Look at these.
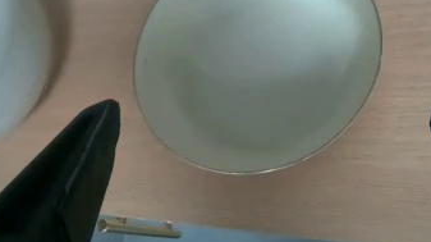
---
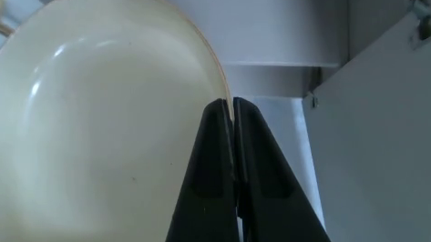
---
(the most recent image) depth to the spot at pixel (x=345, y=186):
58.7 centimetres.
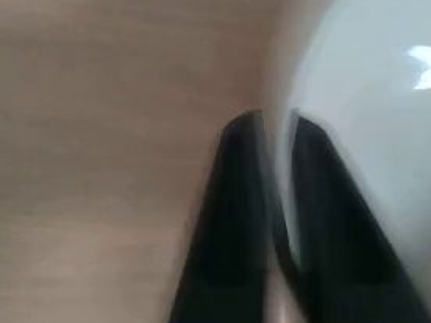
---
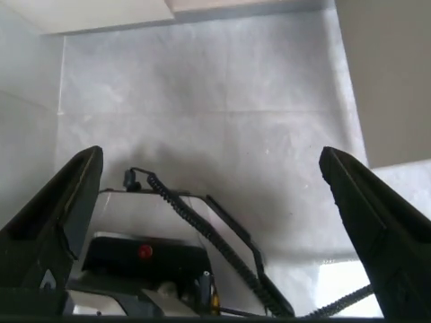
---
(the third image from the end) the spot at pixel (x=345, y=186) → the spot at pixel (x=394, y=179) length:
18.5 centimetres.
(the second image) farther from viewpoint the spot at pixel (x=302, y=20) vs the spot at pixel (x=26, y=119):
The spot at pixel (x=302, y=20).
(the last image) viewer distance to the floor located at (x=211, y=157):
83.3 centimetres.
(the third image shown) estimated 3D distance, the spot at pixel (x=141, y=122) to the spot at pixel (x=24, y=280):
6.5 centimetres.
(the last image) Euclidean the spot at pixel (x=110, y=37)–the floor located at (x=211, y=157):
50.1 centimetres.
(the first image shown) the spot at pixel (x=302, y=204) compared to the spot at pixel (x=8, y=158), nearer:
The spot at pixel (x=302, y=204).
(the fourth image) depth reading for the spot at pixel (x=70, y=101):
93.2 centimetres.
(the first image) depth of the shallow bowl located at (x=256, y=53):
28.8 centimetres.
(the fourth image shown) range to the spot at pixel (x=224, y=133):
82.8 centimetres.
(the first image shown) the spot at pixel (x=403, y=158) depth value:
24.0 centimetres.
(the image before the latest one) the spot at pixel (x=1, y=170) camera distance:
16.8 centimetres.
